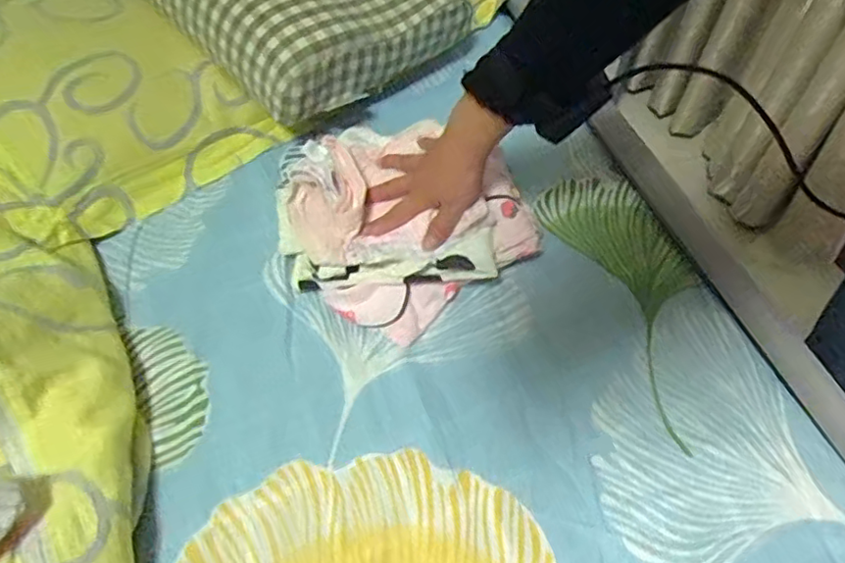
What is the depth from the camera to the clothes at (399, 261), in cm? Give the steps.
Edges: (279, 235), (541, 235)
Actual span across the line of sight ≈ 27.0 cm
Span in pixels = 541 − 279 = 262 px
Focal length ≈ 600 px
Depth = focal length × actual span ÷ span in pixels = 600 × 27.0 ÷ 262 = 61.8 cm
